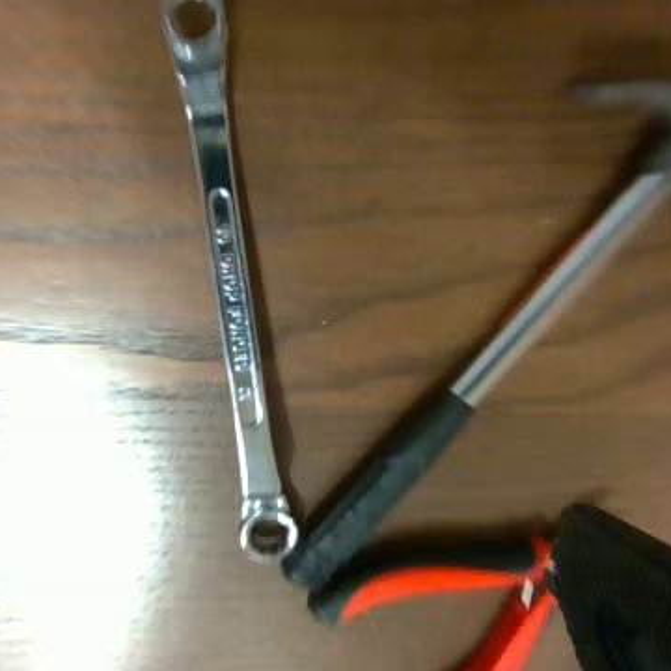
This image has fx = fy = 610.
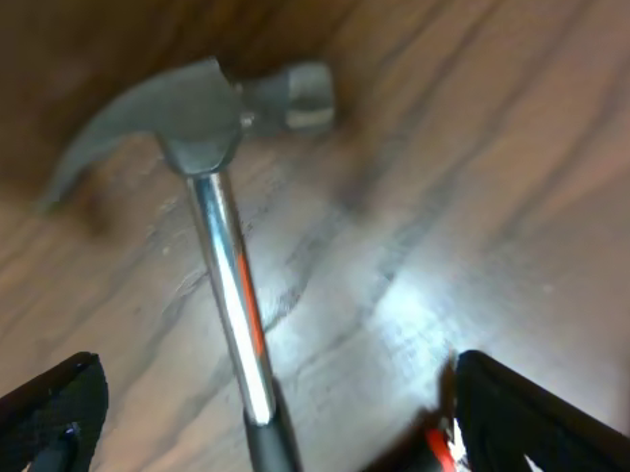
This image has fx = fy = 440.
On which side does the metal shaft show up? Left
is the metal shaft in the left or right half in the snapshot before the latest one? Right
